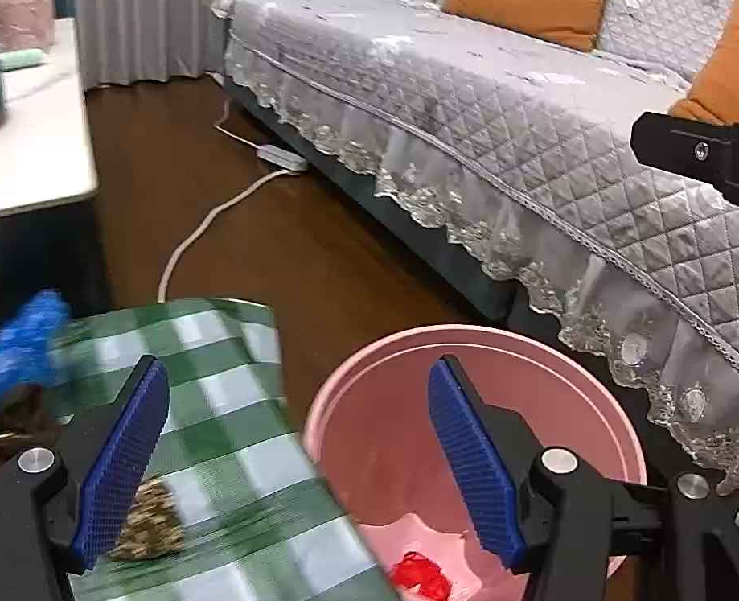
Q1. How far does the camera sit from the spot at (482, 366)?
[A] 180 cm
[B] 367 cm
[C] 43 cm
[D] 88 cm
A1. C

Q2. How far does the camera sit from the green checked cloth at (236, 598)?
[A] 11 cm
[B] 20 cm
A2. B

Q3. How far does the camera sit from the blue bag at (22, 347)?
[A] 22 cm
[B] 6 cm
[C] 12 cm
[D] 3 cm
A3. A

Q4. How far does the camera sit from the bin at (380, 436)?
[A] 22 cm
[B] 44 cm
A4. B

Q5. How far does the camera sit from the small brown patterned wrapper at (147, 524)?
[A] 20 cm
[B] 35 cm
A5. A

Q6. How far does the camera sit from the spot at (361, 544)?
[A] 61 cm
[B] 37 cm
[C] 23 cm
[D] 99 cm
A6. C

Q7. Say the depth of the spot at (104, 211).
[A] 51 cm
[B] 101 cm
A7. B

